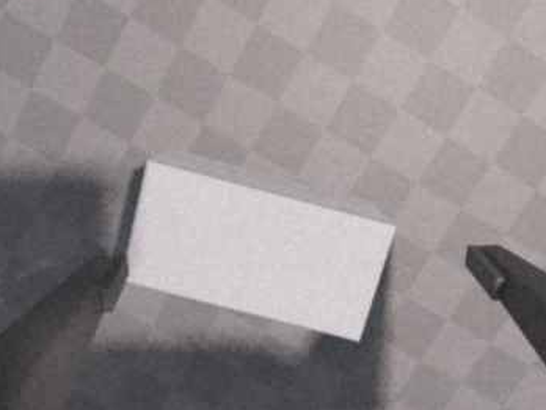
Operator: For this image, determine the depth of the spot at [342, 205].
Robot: 0.168 metres
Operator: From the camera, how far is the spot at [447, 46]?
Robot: 0.184 metres
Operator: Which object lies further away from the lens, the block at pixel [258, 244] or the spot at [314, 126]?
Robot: the spot at [314, 126]
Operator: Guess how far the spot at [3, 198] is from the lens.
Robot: 0.196 metres
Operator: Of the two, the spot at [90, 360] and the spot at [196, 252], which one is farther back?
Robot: the spot at [90, 360]
